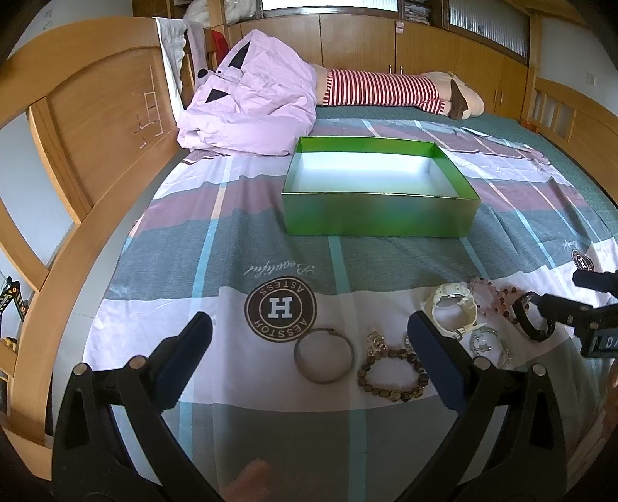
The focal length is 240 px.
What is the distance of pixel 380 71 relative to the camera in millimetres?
943

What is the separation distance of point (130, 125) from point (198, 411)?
0.55 metres

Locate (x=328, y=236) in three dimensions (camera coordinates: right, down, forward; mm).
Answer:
(28, -13, 330)

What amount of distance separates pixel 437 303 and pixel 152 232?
0.47m

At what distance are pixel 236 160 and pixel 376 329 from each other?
48.6 centimetres

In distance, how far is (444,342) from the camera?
0.07 m

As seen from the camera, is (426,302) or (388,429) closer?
(388,429)

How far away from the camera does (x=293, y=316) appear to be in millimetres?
250

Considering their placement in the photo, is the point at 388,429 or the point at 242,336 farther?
the point at 242,336

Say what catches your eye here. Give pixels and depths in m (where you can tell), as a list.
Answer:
- pink jacket (251, 112): 0.536 m
- white watch (453, 307): 0.238 m
- striped plush toy (386, 91): 0.816 m
- metal bangle (323, 360)
- brown bead bracelet (392, 377)
- empty green box (381, 216): 0.298 m

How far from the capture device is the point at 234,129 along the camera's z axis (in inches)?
18.17

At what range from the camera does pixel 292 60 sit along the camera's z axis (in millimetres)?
614

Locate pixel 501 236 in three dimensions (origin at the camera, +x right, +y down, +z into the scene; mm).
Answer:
(327, -15, 306)

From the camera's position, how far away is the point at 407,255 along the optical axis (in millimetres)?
299

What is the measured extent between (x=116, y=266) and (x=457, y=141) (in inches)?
36.56

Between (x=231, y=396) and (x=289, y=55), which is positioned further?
(x=289, y=55)

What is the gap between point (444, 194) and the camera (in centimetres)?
37.5

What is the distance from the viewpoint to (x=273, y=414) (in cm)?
17.6
